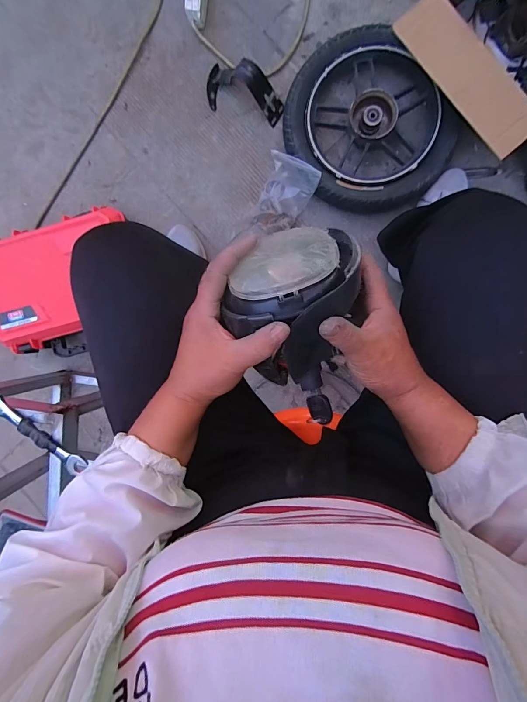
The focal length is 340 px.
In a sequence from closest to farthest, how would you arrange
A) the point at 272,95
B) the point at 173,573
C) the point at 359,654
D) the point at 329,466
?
the point at 359,654, the point at 173,573, the point at 329,466, the point at 272,95

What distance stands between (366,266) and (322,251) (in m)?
0.07

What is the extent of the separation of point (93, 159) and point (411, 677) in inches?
40.56

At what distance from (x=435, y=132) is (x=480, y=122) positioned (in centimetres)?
8.9

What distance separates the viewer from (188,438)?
0.32 meters

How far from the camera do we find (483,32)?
71.9 cm

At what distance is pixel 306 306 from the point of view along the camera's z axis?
0.27m

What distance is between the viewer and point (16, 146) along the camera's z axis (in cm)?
84.8

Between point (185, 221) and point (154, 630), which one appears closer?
point (154, 630)

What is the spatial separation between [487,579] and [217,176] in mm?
843

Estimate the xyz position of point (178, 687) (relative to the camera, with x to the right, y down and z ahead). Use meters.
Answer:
(-0.037, 0.147, 0.150)

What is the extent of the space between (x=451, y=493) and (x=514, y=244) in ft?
0.79

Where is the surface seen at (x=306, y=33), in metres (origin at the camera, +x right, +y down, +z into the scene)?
(0.097, -0.709, 0.768)

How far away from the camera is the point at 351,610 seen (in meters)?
0.17

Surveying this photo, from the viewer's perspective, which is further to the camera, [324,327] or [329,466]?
[329,466]

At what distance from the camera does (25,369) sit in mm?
889

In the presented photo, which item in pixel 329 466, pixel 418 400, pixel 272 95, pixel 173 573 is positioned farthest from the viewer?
pixel 272 95

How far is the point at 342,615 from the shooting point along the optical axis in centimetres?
17.4

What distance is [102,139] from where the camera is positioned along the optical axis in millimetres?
828

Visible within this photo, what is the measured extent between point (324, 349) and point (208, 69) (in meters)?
0.81

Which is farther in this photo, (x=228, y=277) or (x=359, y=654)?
(x=228, y=277)

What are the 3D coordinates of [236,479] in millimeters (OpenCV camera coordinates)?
(-28, 134, 360)

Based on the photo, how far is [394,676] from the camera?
155 millimetres
